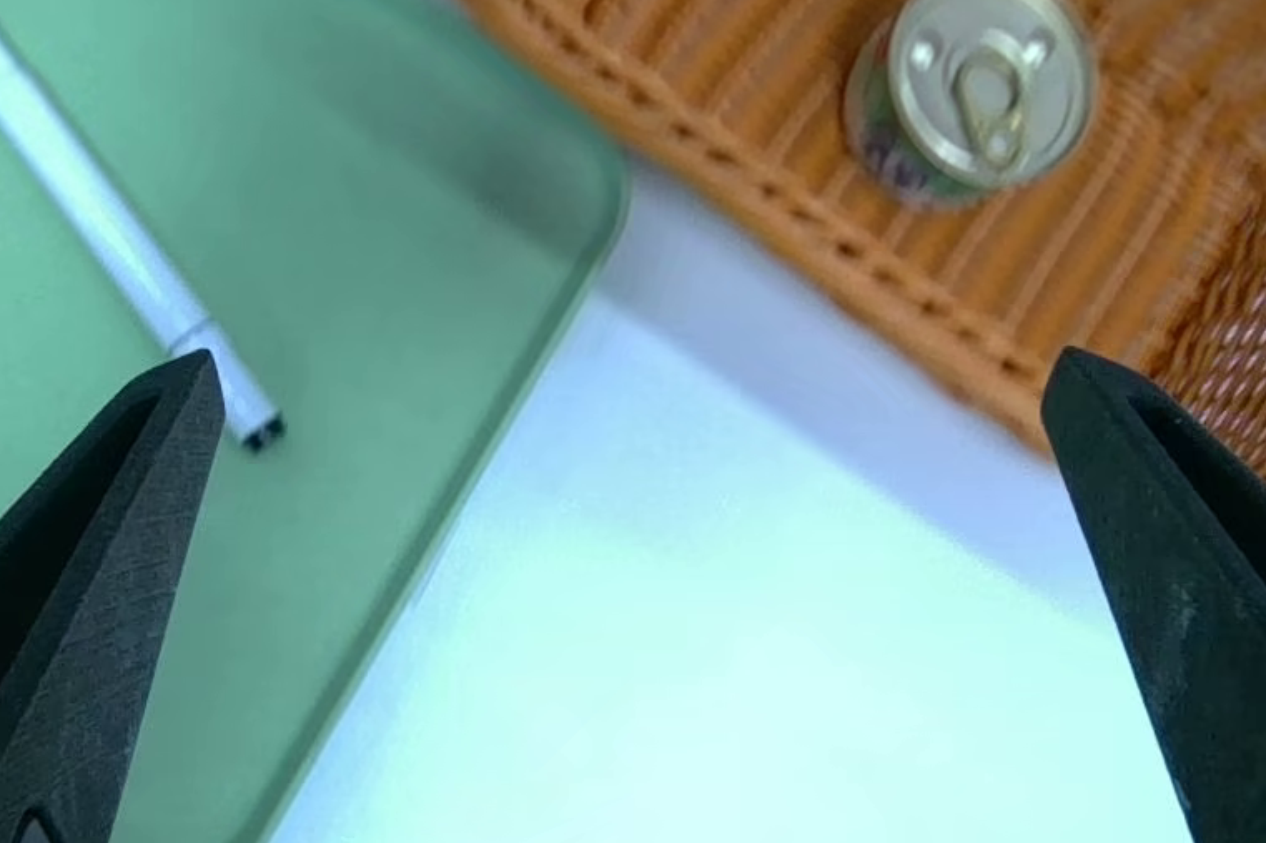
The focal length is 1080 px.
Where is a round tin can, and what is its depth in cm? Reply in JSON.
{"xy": [974, 72], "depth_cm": 31.5}
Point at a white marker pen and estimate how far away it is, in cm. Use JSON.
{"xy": [29, 118], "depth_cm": 29.8}
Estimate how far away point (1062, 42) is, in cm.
32.0
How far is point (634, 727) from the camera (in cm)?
32.5
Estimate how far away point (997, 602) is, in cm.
35.1
